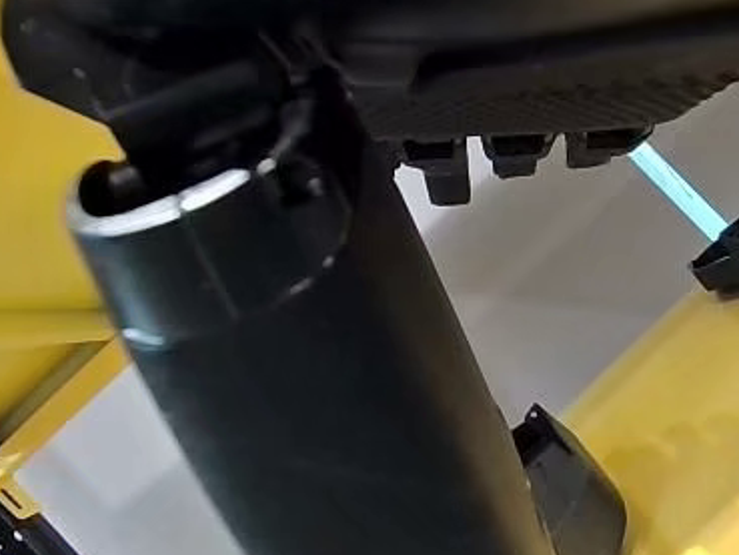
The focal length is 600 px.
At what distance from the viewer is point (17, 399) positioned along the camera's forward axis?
62.9 centimetres

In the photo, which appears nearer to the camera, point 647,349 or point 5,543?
point 647,349

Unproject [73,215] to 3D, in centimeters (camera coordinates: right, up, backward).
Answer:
(-3.1, 0.7, -7.0)

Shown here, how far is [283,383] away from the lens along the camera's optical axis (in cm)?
6.8

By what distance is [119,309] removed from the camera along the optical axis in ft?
0.23

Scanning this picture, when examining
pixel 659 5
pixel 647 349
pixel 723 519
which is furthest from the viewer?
pixel 647 349

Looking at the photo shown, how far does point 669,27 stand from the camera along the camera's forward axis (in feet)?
0.20

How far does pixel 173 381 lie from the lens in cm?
7.1

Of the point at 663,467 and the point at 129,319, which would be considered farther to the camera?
the point at 663,467

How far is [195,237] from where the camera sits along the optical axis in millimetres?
66

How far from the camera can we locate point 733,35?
0.06 meters

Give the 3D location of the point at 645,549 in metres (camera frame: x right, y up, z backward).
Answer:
(0.137, -0.136, -0.285)

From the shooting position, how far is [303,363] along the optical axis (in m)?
0.07

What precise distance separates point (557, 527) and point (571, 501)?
0.02m

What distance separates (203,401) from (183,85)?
3.4 centimetres

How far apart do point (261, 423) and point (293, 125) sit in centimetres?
3.3

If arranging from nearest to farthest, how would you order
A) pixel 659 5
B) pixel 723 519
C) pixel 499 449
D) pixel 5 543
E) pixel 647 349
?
1. pixel 659 5
2. pixel 499 449
3. pixel 723 519
4. pixel 647 349
5. pixel 5 543

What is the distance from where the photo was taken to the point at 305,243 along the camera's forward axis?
0.07m

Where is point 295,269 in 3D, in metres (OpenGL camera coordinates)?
(-0.008, 0.001, -0.065)

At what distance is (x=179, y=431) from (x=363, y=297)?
0.092ft

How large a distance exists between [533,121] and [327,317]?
42 millimetres
